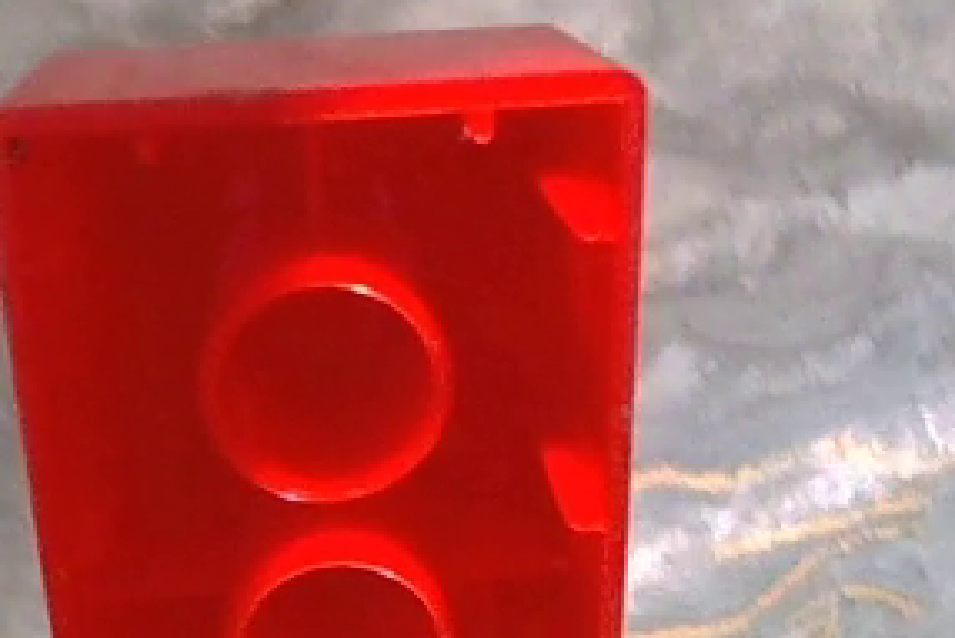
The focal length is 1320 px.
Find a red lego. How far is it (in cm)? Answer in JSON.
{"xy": [312, 532], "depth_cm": 7.7}
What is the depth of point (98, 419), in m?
0.07
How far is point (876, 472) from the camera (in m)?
0.13
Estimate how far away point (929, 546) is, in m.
0.14
